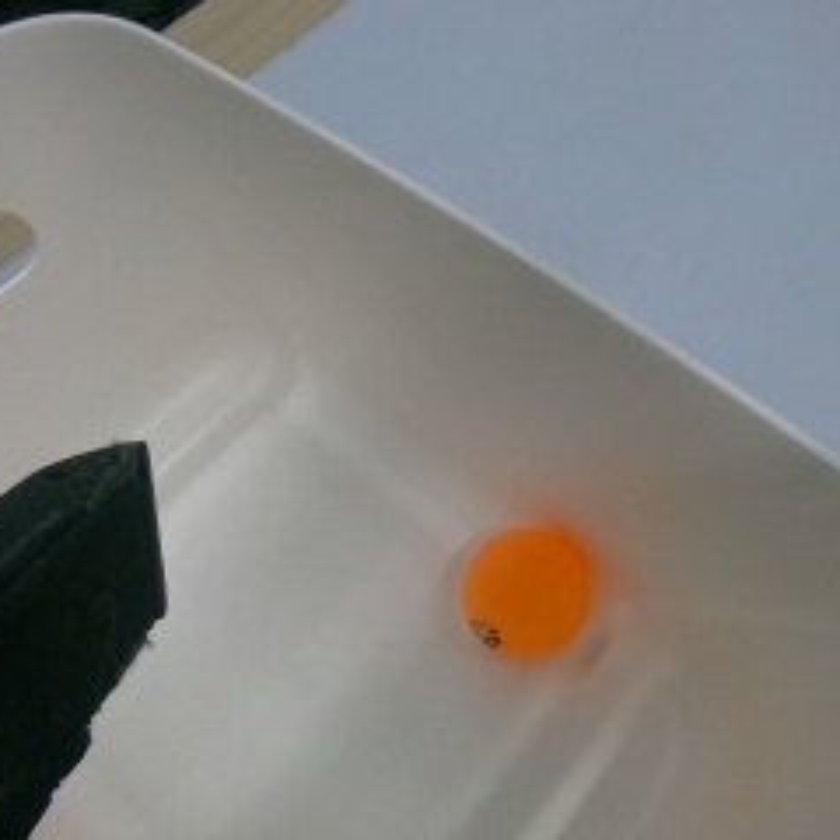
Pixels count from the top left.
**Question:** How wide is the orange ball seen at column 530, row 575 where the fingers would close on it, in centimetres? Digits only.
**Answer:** 4.4

